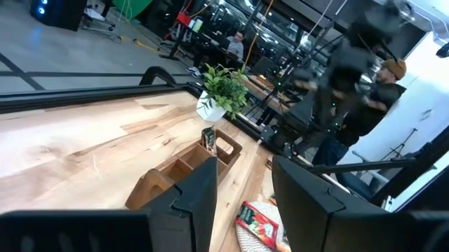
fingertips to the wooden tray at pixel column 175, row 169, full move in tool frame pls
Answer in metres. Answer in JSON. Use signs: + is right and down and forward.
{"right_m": -0.085, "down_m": 0.116, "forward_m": 0.201}
